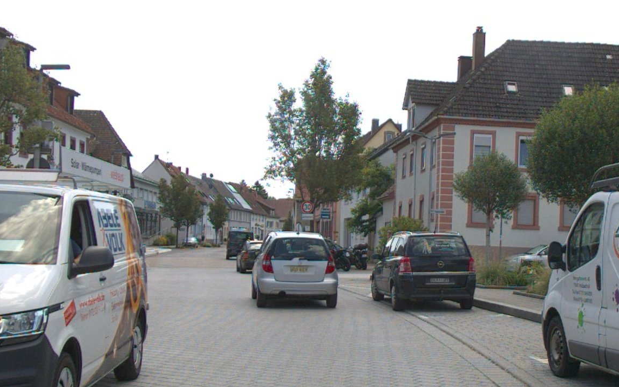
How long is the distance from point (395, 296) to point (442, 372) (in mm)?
8349

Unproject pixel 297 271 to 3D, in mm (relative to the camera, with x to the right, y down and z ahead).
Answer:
(-243, 1573, 18434)

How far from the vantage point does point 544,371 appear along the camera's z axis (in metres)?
9.67

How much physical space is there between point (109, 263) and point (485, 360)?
207 inches

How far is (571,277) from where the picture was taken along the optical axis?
897cm

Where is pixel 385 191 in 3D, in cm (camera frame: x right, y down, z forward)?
(545, -16, 6257)

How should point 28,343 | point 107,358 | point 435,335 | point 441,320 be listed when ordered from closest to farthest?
point 28,343, point 107,358, point 435,335, point 441,320

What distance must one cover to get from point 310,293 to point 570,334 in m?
9.73

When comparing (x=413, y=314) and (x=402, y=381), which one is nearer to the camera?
(x=402, y=381)

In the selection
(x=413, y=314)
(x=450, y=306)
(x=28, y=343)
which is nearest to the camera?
(x=28, y=343)

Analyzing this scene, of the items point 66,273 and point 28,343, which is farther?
point 66,273

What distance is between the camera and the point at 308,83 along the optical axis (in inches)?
1783

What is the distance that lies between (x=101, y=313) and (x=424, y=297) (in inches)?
432

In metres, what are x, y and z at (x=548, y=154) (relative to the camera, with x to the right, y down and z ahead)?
(5.29, -0.83, 18.98)

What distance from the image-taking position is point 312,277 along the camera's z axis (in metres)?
18.4

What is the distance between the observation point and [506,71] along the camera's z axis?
44.5m

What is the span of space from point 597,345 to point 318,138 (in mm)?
36969

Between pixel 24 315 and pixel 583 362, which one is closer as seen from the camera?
pixel 24 315

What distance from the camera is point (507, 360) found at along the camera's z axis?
10.4 m

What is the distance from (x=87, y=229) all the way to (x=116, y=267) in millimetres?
441

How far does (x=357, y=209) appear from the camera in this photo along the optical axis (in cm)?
6122

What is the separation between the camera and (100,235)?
8.33 metres

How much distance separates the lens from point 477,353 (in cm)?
1125
